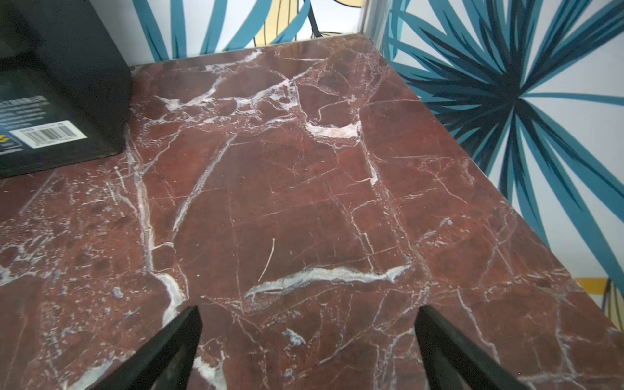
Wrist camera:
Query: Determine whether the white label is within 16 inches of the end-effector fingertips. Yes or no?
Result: Yes
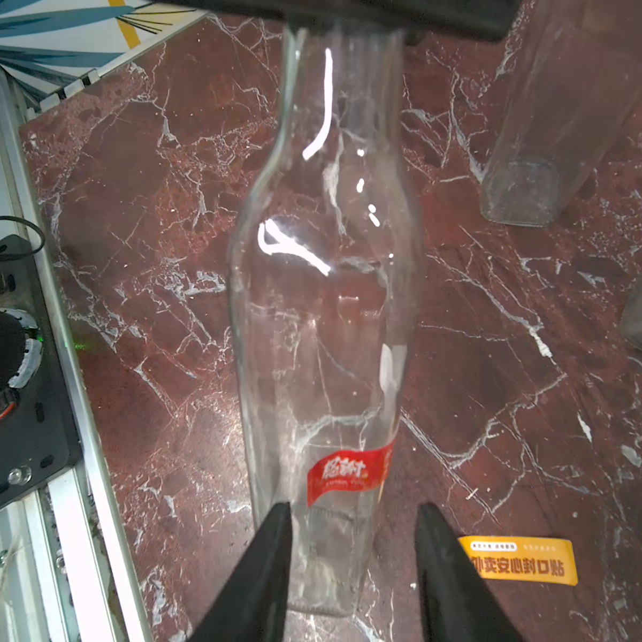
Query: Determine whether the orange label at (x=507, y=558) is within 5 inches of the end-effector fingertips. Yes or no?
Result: No
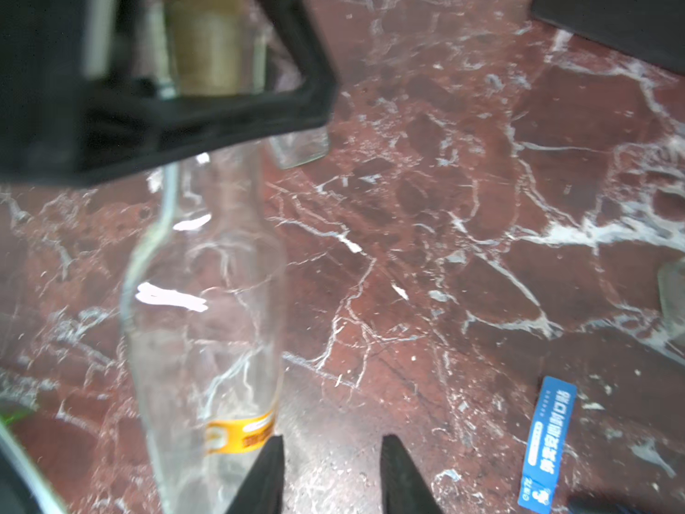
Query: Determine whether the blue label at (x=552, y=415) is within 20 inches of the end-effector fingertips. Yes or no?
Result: Yes
